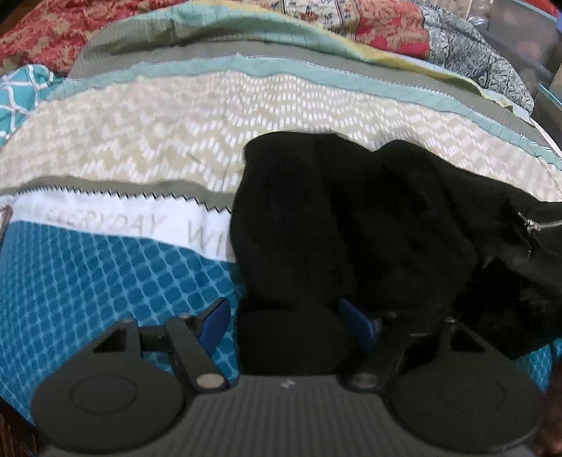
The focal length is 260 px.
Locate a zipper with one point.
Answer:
[530, 225]

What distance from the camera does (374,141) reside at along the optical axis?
286 millimetres

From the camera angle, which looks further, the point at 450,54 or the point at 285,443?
the point at 450,54

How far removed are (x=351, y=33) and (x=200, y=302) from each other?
2.204ft

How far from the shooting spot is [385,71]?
448 millimetres

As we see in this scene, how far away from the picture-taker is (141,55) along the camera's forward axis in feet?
1.394

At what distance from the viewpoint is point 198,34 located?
0.446 metres

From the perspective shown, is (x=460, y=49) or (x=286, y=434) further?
(x=460, y=49)

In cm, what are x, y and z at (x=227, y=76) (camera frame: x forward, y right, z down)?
(34.7, -9.6, -26.2)

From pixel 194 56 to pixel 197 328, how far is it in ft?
1.789

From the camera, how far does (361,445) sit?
39 millimetres

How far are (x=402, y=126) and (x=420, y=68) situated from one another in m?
0.329

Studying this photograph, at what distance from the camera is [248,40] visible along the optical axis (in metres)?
0.453

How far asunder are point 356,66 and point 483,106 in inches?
13.87

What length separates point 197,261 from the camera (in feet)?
0.566

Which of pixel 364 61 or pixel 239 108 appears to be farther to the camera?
pixel 364 61

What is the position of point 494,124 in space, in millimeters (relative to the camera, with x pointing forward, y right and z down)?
(409, 469, -269)

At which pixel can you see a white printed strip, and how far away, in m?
(123,225), 0.178 m

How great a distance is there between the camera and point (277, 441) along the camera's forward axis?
1.62 inches
